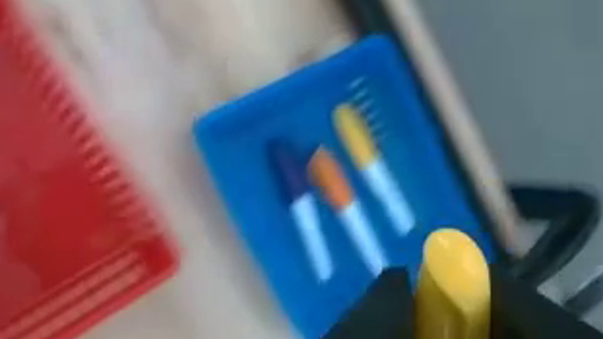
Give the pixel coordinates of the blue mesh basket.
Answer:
(249, 142)

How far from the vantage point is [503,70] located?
54.98 inches

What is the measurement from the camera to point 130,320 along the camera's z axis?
1.114 feet

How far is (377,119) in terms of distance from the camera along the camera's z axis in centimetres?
35.9

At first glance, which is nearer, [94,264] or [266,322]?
[94,264]

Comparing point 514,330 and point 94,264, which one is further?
point 94,264

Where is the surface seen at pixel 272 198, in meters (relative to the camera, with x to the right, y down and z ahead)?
(-0.015, 0.017, 0.362)

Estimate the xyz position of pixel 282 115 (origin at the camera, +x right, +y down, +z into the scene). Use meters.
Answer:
(-0.010, -0.031, 0.361)

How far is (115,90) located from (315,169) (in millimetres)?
113

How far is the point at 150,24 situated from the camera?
0.34 metres

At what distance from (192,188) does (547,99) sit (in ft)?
4.18

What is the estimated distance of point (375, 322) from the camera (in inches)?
3.21

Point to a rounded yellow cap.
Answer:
[450,285]

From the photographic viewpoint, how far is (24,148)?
1.058ft

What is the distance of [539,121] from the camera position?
142.3 cm

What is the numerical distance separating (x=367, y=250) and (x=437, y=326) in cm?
28.3

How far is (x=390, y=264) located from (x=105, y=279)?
0.523 feet

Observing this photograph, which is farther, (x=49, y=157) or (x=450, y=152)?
(x=450, y=152)

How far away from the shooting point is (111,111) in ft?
1.10
